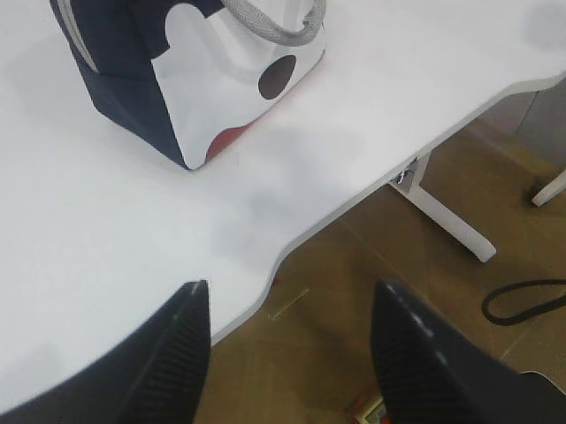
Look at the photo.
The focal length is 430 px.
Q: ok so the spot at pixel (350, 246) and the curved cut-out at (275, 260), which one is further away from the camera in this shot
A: spot at pixel (350, 246)
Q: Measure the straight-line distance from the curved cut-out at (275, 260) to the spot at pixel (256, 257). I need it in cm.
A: 1.7
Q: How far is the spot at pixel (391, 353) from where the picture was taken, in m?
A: 0.101
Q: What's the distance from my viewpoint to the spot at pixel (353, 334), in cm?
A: 107.3
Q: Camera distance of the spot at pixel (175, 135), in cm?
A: 38.0
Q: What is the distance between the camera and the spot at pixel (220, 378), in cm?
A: 102.4
